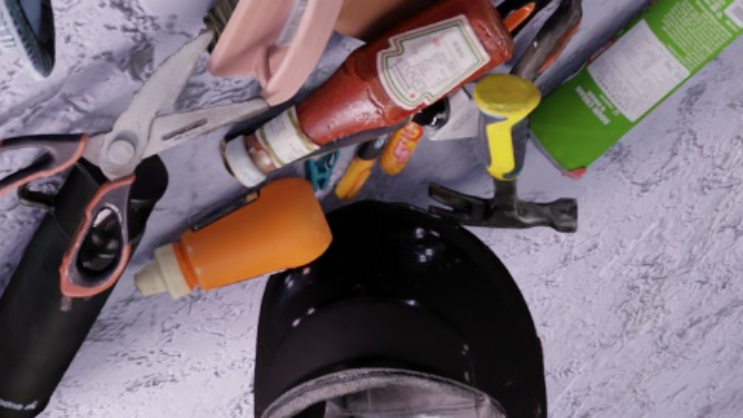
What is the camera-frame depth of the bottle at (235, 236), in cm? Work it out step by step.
Opposite edges: (142, 294), (316, 194)
Physical size across the line of sight ≈ 15.1 cm
Apparent size = sqrt((316 - 142)^2 + (294 - 194)^2) = 201 px
Focal length ≈ 1410 px
Distance from the camera = focal length * physical size / apparent size = 1410 * 15.1 / 201 = 105.9 cm
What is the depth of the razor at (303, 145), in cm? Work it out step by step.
Opposite edges: (224, 162), (446, 97)
Physical size across the line of sight ≈ 16.6 cm
Apparent size = sqrt((446 - 224)^2 + (162 - 97)^2) = 231 px
Distance from the camera = focal length * physical size / apparent size = 1410 * 16.6 / 231 = 101.3 cm
